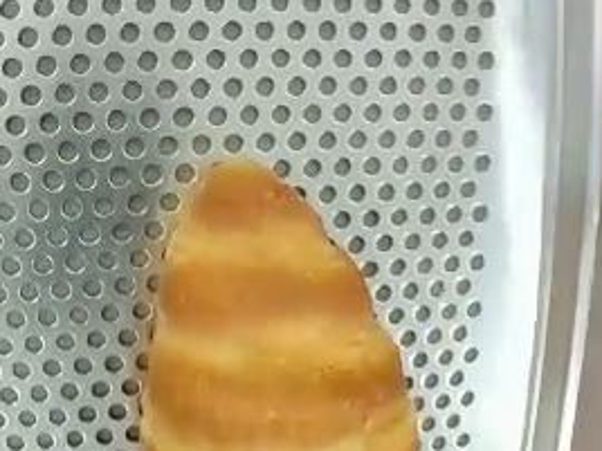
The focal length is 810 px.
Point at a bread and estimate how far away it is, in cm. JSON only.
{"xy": [279, 416], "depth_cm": 17.1}
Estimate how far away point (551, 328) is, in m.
0.23
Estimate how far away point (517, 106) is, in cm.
21.1
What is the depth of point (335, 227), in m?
0.21
